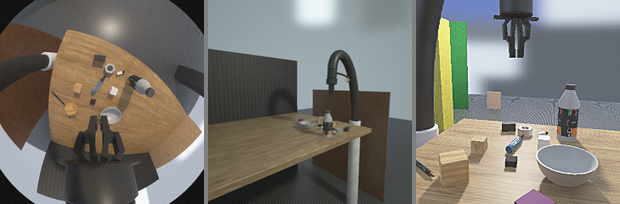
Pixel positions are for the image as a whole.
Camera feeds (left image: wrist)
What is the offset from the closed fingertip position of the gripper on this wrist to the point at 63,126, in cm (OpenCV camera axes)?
(-26.3, 13.6, 32.6)

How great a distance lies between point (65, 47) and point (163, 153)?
5.241 feet

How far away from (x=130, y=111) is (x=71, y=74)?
385 mm

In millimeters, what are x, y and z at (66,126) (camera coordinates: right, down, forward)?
(-254, 176, 475)

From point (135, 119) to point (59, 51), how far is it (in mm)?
588

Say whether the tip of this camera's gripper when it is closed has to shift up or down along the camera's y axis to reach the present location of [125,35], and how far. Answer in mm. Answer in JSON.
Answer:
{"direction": "up", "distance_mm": 946}

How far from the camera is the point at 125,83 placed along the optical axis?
0.342 metres

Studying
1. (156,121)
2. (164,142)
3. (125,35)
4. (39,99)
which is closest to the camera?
(156,121)

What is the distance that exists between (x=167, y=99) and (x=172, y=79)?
1259 mm

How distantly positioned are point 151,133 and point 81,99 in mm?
728

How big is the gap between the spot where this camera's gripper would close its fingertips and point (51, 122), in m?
0.490

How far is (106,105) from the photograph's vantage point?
40.1 cm

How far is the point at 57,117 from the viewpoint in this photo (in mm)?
428

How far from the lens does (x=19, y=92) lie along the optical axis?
11.76 inches

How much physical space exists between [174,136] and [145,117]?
0.891 m

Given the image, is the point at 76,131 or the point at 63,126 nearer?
the point at 63,126

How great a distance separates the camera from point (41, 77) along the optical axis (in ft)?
1.769

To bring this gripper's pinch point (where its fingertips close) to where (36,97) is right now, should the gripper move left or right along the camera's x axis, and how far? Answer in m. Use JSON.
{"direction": "left", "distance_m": 0.642}

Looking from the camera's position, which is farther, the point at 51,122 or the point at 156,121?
the point at 156,121

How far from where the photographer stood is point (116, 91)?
329 mm

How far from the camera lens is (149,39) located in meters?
0.721

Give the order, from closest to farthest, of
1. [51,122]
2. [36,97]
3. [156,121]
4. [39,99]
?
[51,122], [156,121], [36,97], [39,99]

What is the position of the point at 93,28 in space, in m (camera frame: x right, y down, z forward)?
(-0.108, -0.967, 0.661)

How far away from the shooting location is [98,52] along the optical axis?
266mm

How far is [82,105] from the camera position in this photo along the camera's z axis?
393 millimetres

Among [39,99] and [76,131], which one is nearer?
[76,131]

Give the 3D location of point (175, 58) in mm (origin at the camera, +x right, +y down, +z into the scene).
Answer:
(1474, -874, 817)
